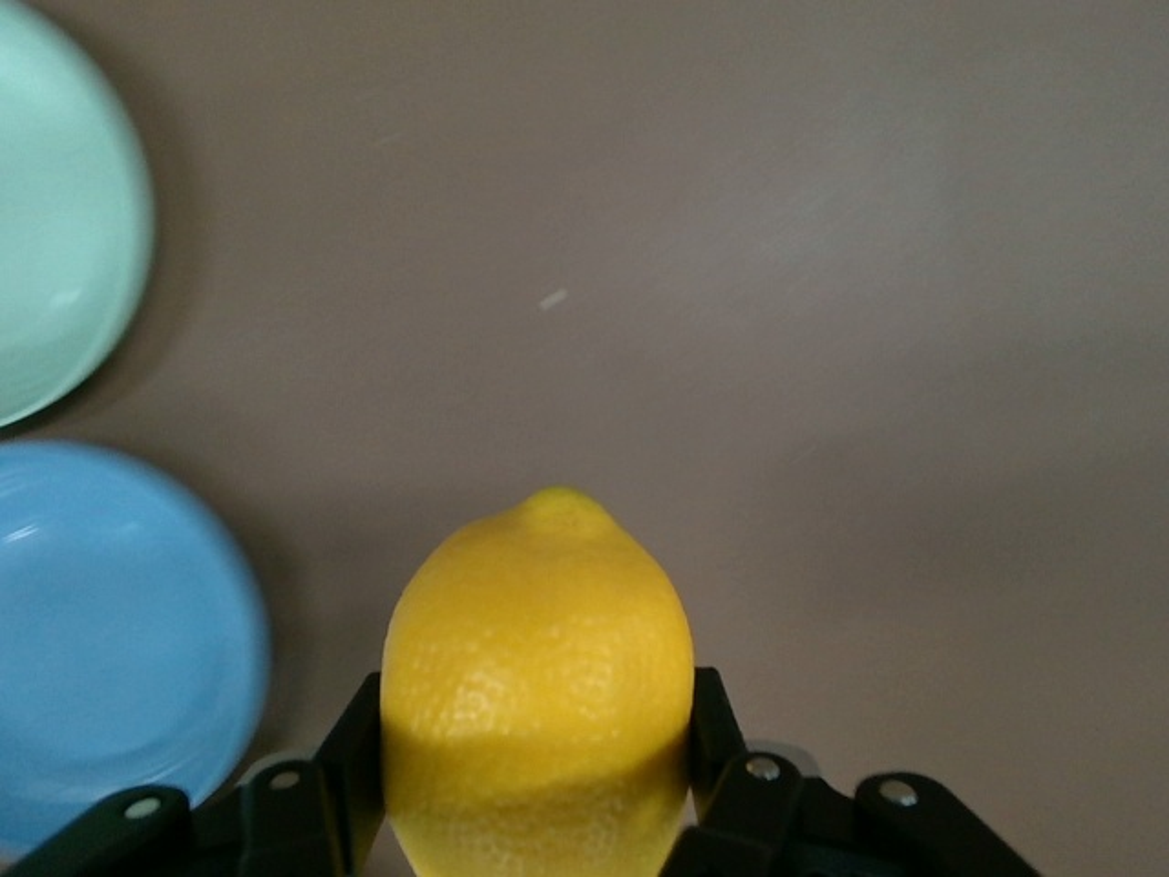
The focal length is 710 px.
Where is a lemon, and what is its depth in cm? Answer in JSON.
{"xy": [537, 662], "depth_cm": 11.6}
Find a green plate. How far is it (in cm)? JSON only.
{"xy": [75, 181], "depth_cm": 32.3}
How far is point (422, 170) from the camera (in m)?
0.337
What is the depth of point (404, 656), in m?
0.126
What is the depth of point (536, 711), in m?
0.114
